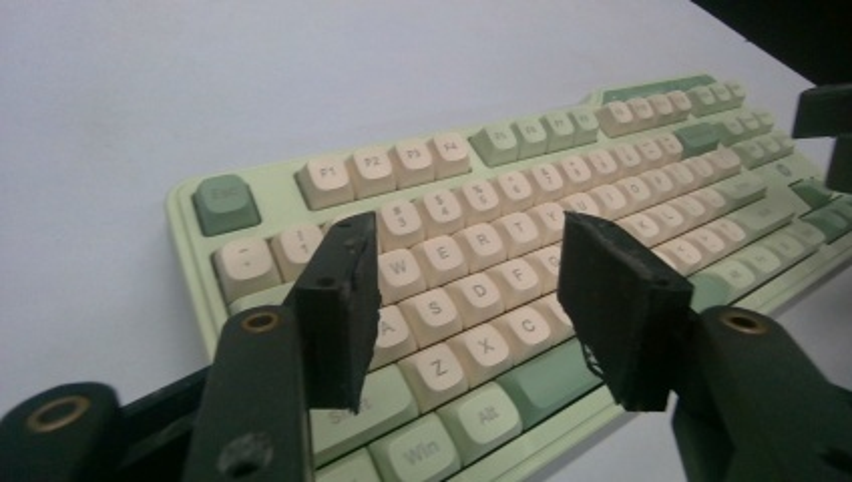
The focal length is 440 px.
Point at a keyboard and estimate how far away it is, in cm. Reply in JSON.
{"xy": [670, 159], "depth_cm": 23.8}
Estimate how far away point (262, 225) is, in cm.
15.7
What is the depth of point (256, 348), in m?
0.066
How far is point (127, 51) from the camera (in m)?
0.241
